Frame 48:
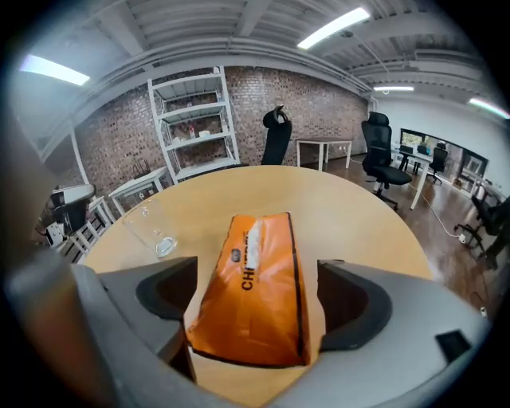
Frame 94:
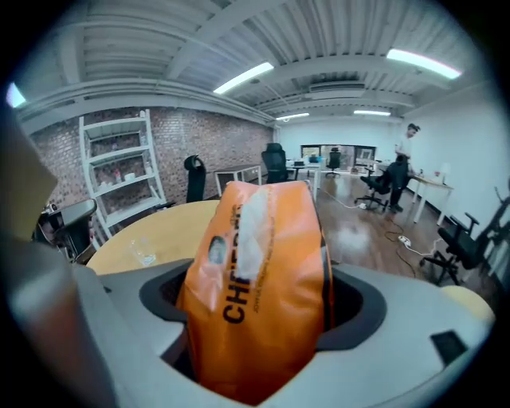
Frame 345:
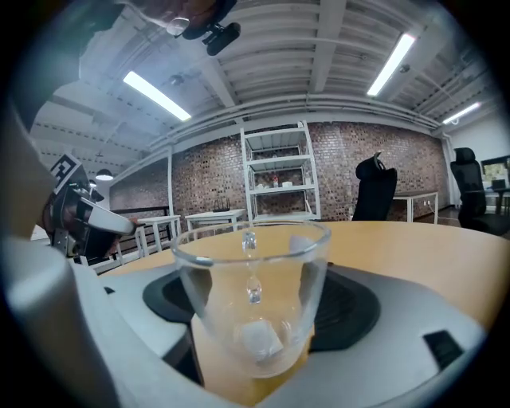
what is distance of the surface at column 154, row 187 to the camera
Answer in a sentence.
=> The distance between the lens and the surface at column 154, row 187 is 2.99 meters.
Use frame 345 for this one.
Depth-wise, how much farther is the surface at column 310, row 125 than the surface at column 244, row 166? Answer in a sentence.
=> Relative to the camera, the surface at column 310, row 125 is deeper than the surface at column 244, row 166 by 0.46 meters.
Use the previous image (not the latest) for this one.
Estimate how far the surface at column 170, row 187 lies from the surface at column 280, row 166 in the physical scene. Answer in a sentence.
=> Measured point to point, the surface at column 280, row 166 and the surface at column 170, row 187 are 2.26 meters apart.
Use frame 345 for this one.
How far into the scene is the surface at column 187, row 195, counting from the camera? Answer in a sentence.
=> The surface at column 187, row 195 sits 2.69 meters from the camera.
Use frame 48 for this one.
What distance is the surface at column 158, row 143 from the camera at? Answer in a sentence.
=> Measured from the camera, the surface at column 158, row 143 is 1.63 meters away.
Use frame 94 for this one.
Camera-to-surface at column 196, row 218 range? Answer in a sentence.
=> The surface at column 196, row 218 lies at roughly 0.62 meters from the camera.
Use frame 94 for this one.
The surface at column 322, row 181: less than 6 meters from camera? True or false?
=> True.
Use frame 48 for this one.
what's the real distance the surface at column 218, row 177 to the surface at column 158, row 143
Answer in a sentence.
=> The surface at column 218, row 177 and the surface at column 158, row 143 sit about 2.06 meters from each other.
